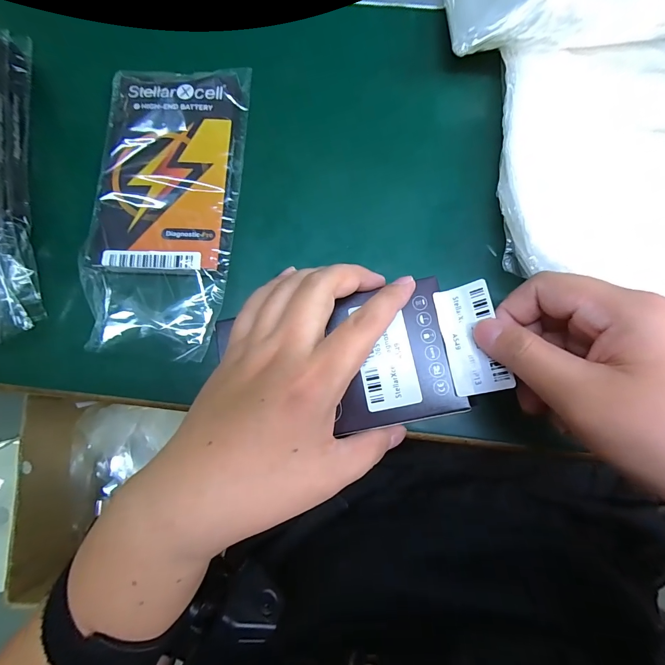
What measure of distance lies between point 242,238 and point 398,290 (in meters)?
0.104

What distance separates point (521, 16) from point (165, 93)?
0.736 feet

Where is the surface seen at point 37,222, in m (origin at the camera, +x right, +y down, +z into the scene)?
(-0.201, -0.075, 0.231)

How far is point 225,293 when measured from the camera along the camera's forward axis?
0.665 ft

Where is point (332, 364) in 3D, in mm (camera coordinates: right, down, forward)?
(0, 14, 149)

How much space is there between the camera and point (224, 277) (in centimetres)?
20.3

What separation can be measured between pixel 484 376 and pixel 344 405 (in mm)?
77

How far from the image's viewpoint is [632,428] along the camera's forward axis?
0.126 m

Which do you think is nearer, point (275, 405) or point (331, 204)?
point (275, 405)

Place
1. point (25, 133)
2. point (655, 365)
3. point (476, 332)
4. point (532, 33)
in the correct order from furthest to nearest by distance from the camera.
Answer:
point (25, 133) → point (532, 33) → point (476, 332) → point (655, 365)

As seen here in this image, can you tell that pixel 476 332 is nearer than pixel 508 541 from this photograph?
Yes

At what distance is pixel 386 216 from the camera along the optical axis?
0.224 meters

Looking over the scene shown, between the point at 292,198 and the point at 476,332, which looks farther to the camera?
the point at 292,198

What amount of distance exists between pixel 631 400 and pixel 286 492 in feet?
0.454

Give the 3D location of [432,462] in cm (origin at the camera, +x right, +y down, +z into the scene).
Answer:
(8.8, 11.5, 30.1)

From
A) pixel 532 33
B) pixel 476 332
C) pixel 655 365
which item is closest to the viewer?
pixel 655 365

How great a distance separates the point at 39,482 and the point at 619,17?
0.979 meters

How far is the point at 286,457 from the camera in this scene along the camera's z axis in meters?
0.143

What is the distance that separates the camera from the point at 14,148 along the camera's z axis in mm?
226

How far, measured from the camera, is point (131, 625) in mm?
142

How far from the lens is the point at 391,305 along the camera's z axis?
17.0 centimetres

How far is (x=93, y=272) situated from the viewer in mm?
208
